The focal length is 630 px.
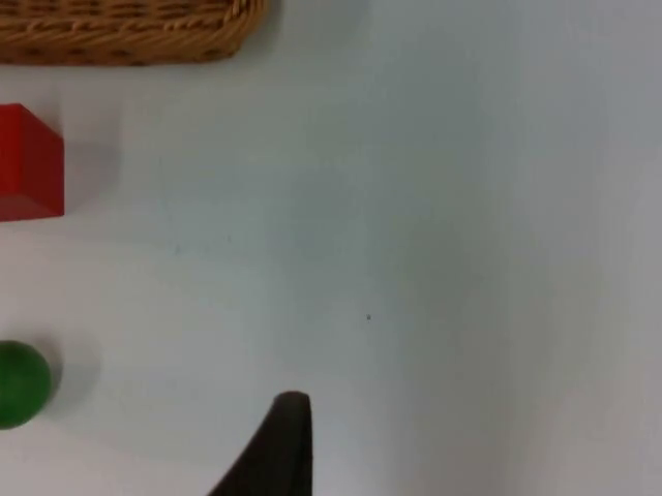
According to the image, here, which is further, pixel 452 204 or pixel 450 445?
pixel 452 204

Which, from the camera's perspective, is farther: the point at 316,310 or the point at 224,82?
the point at 224,82

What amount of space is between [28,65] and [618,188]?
0.358 meters

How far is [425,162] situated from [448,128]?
2.5 cm

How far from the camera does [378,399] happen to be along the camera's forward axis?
343 millimetres

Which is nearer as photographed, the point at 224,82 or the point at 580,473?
the point at 580,473

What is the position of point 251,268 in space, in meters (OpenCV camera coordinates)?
(-0.045, 0.001, 0.359)

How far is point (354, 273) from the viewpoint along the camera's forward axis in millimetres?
357

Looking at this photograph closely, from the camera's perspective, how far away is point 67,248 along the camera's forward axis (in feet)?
1.196

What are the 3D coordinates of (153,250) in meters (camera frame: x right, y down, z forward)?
(-0.101, -0.009, 0.363)

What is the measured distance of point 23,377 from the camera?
31.8cm

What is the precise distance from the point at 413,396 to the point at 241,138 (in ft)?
0.588

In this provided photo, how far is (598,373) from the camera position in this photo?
1.122ft

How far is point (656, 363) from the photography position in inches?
13.48

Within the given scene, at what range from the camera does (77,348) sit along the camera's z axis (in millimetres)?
353

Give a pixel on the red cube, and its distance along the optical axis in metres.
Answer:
(28,164), 0.326 metres

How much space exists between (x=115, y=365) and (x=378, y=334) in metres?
0.146

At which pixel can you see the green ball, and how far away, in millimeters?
(21, 383), 316 millimeters

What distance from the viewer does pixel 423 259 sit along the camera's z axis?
1.173 feet
